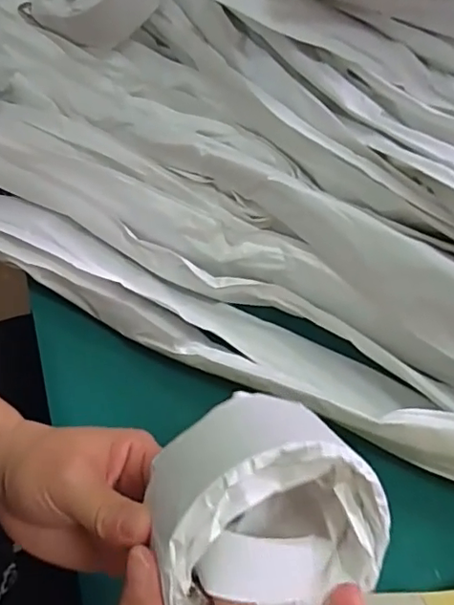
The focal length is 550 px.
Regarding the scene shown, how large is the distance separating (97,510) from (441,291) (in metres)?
0.249

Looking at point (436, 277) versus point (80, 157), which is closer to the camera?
point (436, 277)

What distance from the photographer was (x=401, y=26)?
0.403 meters

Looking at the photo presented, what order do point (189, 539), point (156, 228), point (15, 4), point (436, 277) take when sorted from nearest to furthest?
point (189, 539) → point (436, 277) → point (156, 228) → point (15, 4)

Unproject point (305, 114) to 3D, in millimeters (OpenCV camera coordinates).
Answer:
(59, -144, 407)

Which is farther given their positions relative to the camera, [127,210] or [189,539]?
[127,210]

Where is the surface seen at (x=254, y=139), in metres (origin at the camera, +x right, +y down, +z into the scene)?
(0.022, -0.130, 0.424)

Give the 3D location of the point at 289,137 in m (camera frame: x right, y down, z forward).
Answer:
(0.047, -0.128, 0.412)

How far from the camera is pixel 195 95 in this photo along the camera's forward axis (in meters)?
0.439

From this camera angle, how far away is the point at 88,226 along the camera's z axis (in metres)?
0.418

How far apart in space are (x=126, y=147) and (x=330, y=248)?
0.573 ft

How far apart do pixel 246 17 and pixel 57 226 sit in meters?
0.218

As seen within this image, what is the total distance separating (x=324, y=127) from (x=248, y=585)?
0.982 ft

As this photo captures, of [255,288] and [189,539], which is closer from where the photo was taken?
[189,539]

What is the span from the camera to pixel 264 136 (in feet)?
1.387

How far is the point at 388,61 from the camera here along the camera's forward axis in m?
0.410

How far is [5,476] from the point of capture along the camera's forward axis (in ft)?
0.935

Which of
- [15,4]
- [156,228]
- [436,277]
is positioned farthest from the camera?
[15,4]

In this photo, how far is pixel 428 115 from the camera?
1.303 feet

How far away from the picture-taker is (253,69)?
0.418 meters

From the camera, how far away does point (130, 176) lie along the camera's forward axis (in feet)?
1.367

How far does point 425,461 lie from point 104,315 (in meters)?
0.233

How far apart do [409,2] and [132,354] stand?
0.322 meters
